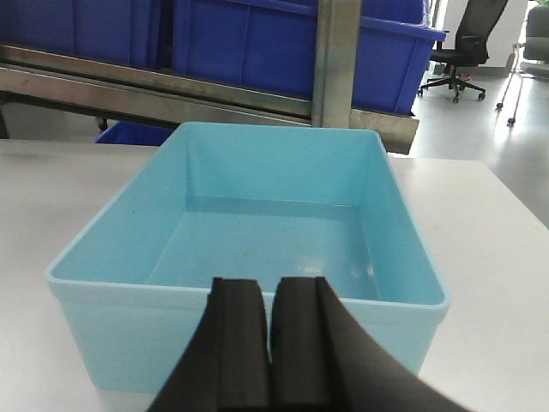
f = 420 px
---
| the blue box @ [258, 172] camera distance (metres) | 0.545 |
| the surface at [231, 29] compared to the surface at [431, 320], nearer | surface at [431, 320] |
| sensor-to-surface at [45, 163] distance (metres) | 0.661 |
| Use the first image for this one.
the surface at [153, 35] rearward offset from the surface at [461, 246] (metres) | 0.246 |
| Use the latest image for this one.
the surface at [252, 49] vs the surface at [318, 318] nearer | surface at [318, 318] |
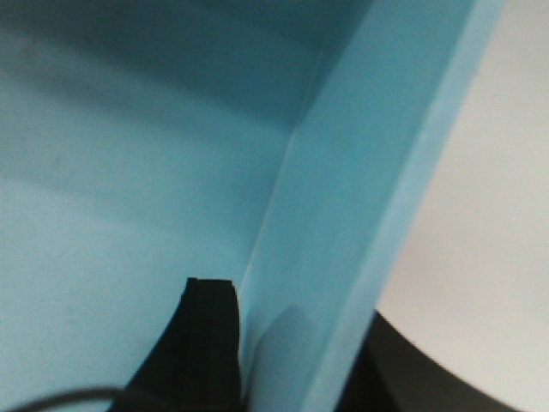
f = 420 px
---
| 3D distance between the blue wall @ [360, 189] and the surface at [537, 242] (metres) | 0.279 |
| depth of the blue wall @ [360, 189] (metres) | 0.070 |
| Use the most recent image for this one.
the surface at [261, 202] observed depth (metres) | 0.162 |
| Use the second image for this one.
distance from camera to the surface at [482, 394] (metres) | 0.067 |
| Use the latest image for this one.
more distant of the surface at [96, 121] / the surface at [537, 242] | surface at [537, 242] |
